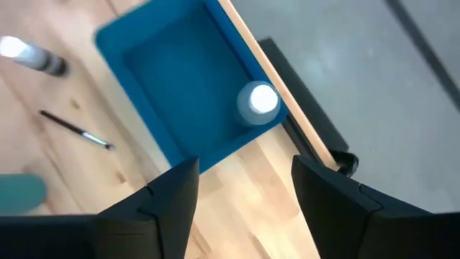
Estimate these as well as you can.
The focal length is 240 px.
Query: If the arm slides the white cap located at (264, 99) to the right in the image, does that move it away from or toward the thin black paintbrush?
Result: away from
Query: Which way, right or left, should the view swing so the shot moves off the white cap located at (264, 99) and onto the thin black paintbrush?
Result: left
